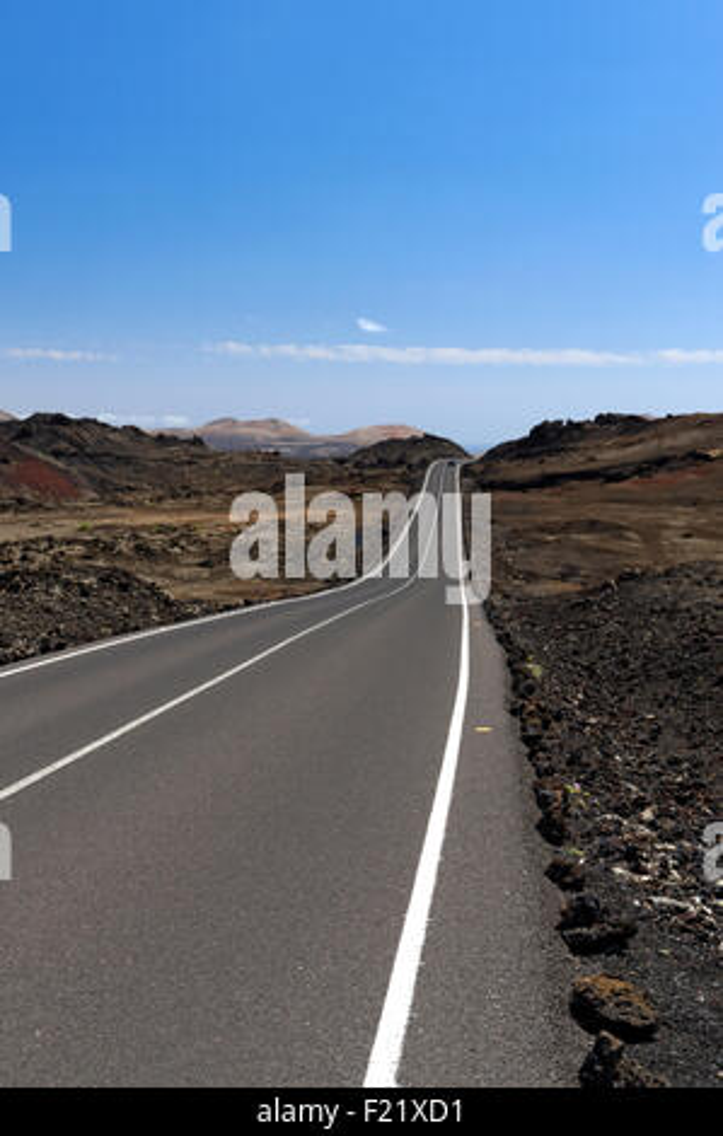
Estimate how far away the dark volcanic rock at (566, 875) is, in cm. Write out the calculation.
Edge pixels: (545, 873), (586, 873)
Physical span ≈ 31.2 cm
Apparent span = 586 − 545 = 41 px
Focal length ≈ 940 px
Distance from the camera = focal length × physical span ÷ apparent span = 940 × 31.2 ÷ 41 = 715.3 cm
